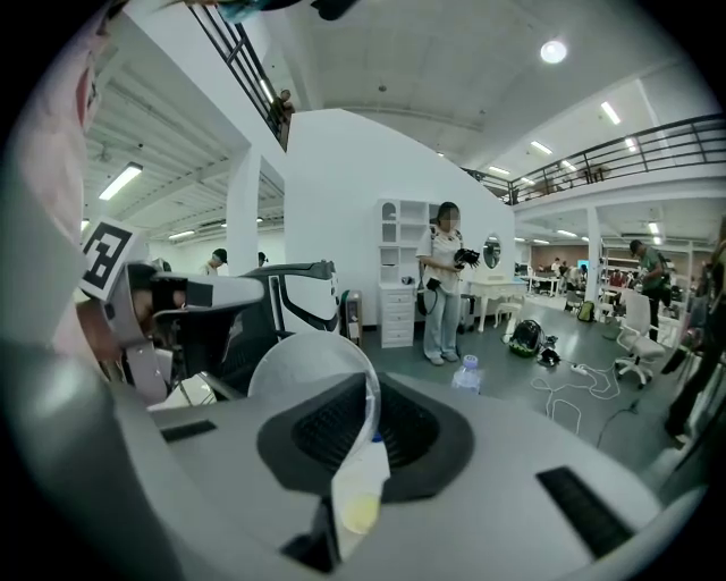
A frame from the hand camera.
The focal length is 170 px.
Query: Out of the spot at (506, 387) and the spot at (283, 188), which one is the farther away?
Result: the spot at (283, 188)
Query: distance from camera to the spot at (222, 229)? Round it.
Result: 3.7 m
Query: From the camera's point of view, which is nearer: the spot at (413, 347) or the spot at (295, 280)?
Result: the spot at (295, 280)
